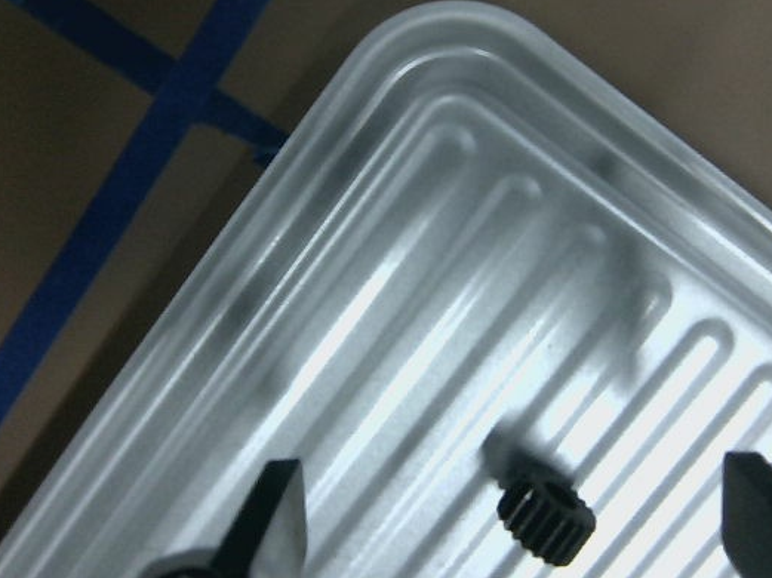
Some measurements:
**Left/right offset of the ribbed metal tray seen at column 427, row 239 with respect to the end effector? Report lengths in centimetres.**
1.9 centimetres to the left

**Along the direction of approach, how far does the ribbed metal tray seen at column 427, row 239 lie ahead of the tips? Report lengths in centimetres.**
1.1 centimetres

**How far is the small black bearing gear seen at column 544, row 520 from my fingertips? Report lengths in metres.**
0.014 metres

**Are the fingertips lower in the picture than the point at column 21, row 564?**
no

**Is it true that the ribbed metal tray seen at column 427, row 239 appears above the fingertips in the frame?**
yes

